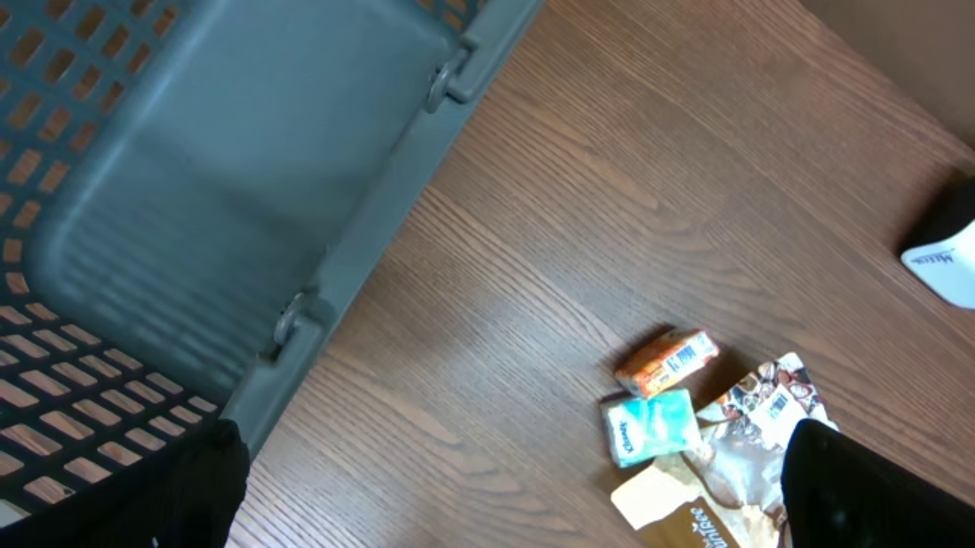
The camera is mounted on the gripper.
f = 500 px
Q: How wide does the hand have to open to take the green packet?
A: 1.9 inches.
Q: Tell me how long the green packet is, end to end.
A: 3.1 inches.
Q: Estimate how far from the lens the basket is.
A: 16.1 inches.
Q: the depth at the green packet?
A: 16.7 inches.
